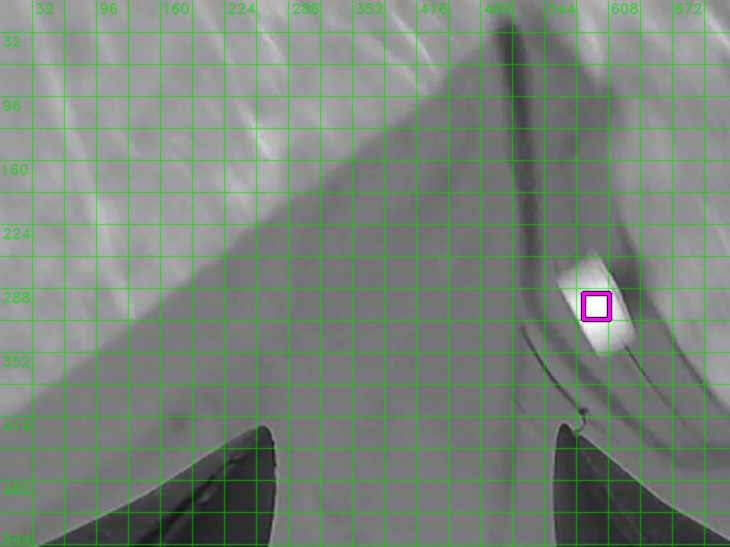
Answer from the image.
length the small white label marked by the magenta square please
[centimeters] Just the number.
4.1

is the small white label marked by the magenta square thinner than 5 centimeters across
yes

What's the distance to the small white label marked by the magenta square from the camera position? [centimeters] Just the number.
34.7

